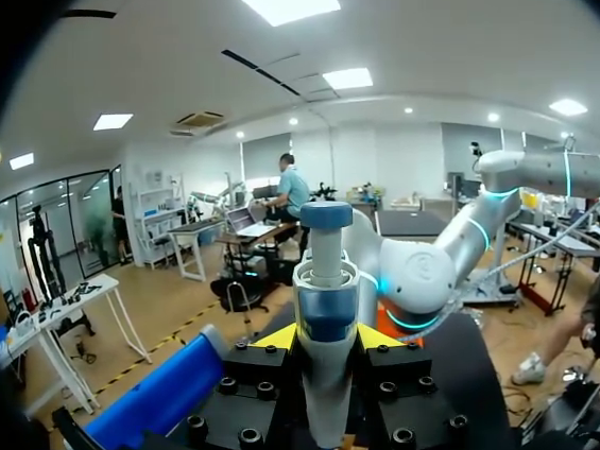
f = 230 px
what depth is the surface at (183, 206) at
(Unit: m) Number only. 4.555
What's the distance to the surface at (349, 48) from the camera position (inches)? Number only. 70.6
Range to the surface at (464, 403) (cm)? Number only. 26.2
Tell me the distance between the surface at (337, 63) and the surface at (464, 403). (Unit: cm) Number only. 299.3
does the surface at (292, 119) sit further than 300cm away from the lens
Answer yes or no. Yes.
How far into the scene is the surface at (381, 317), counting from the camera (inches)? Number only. 21.9
